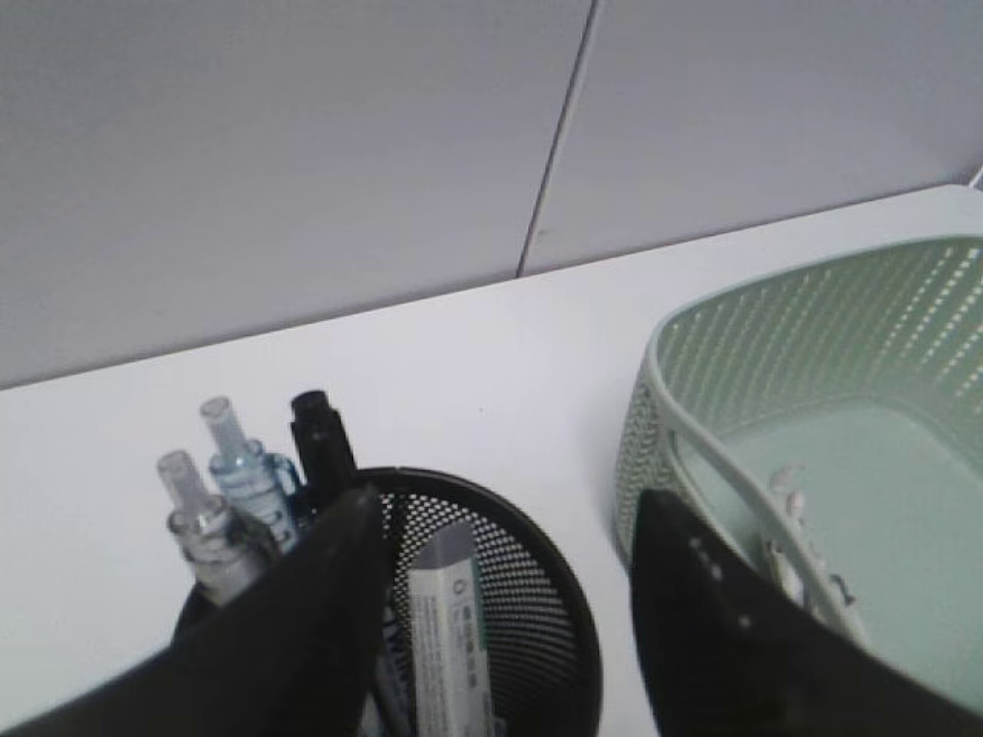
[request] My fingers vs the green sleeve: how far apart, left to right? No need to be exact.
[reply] Left 1 centimetre.
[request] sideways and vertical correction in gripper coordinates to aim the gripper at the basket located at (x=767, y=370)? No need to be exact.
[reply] Shift 11 centimetres to the right and 5 centimetres down.
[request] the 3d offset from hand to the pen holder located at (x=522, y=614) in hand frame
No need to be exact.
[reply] Right 0 centimetres; down 5 centimetres; forward 4 centimetres.
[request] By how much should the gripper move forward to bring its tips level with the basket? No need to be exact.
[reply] About 19 centimetres.
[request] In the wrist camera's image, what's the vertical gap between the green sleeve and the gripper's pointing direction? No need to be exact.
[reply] Down 5 centimetres.
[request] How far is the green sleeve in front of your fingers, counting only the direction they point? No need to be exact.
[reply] About 3 centimetres.
